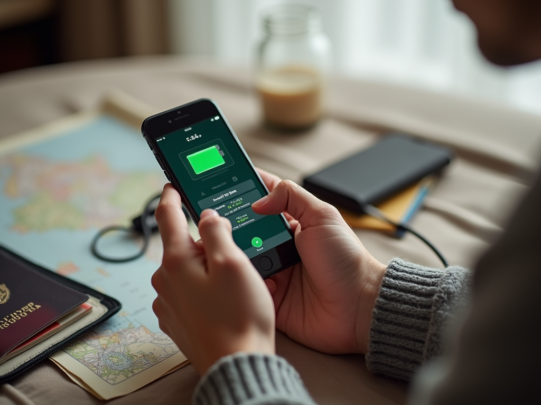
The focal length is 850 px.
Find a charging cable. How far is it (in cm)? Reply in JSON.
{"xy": [402, 227], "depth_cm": 69.9}
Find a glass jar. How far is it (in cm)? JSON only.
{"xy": [292, 66], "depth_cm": 88.8}
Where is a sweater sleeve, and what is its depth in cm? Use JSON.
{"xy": [413, 316], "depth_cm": 57.8}
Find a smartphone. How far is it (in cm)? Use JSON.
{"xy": [219, 180], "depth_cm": 63.3}
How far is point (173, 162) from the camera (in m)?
0.626
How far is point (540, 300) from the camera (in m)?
0.459
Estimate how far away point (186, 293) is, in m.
0.547
